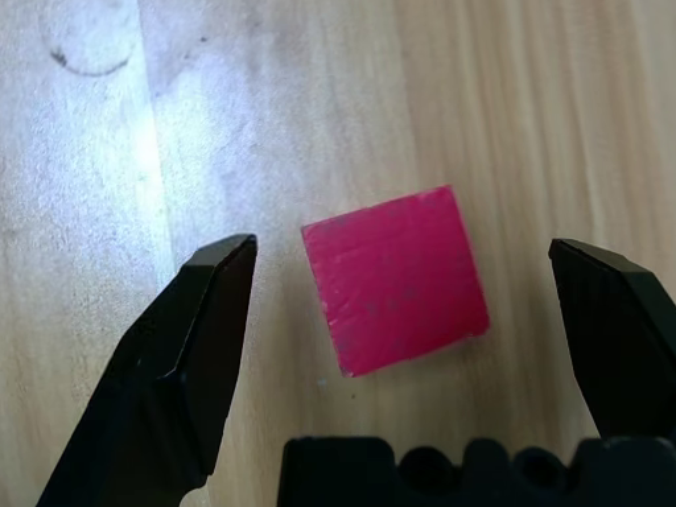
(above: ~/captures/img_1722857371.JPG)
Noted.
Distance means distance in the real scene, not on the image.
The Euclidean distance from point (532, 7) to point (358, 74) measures 2.6 inches.
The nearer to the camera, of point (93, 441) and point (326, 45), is point (93, 441).
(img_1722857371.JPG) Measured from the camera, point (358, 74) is 6.6 inches away.
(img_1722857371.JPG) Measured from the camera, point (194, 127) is 6.5 inches away.
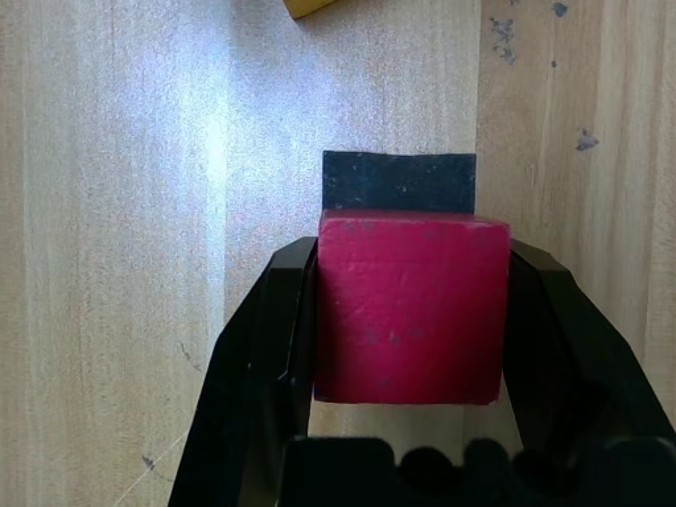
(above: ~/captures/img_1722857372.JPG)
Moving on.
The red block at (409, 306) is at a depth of 4.6 inches.
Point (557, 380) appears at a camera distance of 3.7 inches.
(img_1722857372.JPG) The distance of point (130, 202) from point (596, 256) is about 6.2 inches.
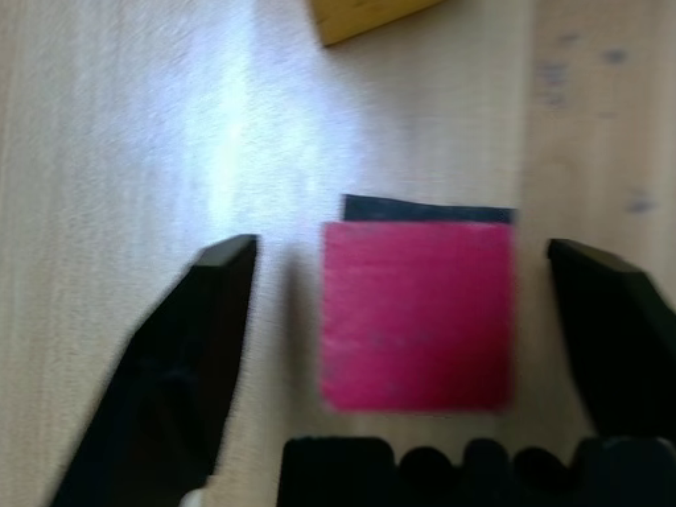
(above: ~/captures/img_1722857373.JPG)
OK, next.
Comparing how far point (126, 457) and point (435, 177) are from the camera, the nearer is point (126, 457).
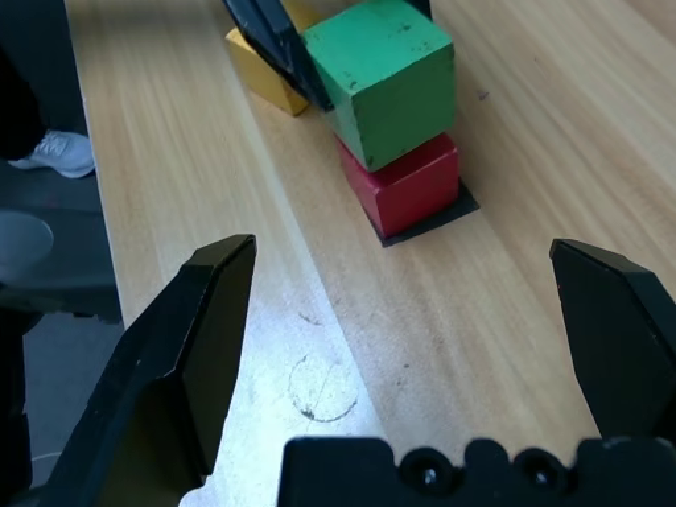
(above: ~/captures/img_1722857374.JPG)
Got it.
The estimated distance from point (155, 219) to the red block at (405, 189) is 5.4 inches.
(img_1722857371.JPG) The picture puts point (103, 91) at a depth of 6.5 inches.
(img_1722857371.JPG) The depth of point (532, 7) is 6.7 inches.
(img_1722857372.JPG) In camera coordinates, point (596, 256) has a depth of 6.6 inches.
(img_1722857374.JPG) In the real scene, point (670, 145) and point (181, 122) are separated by 10.4 inches, point to point.
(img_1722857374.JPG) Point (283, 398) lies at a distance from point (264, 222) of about 3.5 inches.
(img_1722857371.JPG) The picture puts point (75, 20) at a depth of 6.5 inches.
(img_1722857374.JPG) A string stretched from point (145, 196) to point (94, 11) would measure 7.5 inches.
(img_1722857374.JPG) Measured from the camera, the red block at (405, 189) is 8.8 inches away.
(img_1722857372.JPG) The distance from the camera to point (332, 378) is 4.6 inches.
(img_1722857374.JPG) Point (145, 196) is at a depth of 11.3 inches.
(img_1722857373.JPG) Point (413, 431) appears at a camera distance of 6.1 inches.
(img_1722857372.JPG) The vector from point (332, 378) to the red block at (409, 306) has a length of 0.9 inches.
